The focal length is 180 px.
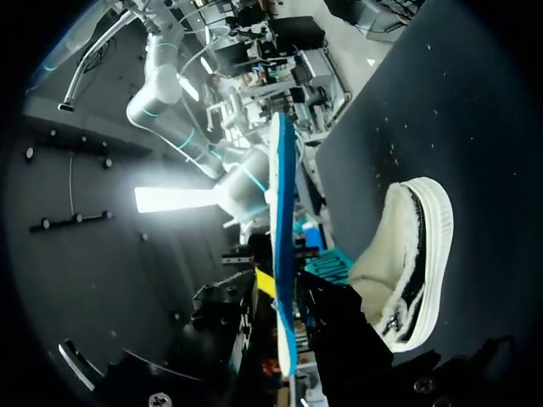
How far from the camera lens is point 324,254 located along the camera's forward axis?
26.76 inches

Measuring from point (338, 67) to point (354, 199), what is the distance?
178.3cm

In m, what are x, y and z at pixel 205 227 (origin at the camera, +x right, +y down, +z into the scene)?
(-1.782, 0.481, 4.256)

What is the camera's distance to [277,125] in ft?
0.338

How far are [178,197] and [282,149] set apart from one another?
261.9cm

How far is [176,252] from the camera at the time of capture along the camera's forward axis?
295.8cm

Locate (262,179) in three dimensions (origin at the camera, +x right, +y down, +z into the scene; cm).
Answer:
(-3.0, -6.2, 38.0)

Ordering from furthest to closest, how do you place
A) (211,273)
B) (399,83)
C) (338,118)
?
1. (211,273)
2. (338,118)
3. (399,83)

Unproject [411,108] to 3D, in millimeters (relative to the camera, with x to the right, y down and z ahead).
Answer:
(143, -107, 128)

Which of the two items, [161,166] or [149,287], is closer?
[149,287]

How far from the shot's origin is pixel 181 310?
2.616 metres

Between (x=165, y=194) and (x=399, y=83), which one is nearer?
(x=399, y=83)

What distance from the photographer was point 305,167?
4.274 ft

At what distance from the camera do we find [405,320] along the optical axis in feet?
0.431

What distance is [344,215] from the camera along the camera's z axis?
0.525 metres

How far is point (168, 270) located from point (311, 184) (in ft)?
9.209

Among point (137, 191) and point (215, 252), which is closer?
point (137, 191)

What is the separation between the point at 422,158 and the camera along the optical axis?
141 mm

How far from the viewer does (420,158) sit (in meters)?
0.146

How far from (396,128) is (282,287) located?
217 millimetres

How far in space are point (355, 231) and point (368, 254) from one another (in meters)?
0.258

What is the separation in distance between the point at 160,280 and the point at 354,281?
3.131 metres

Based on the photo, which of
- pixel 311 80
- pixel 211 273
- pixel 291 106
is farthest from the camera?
pixel 211 273
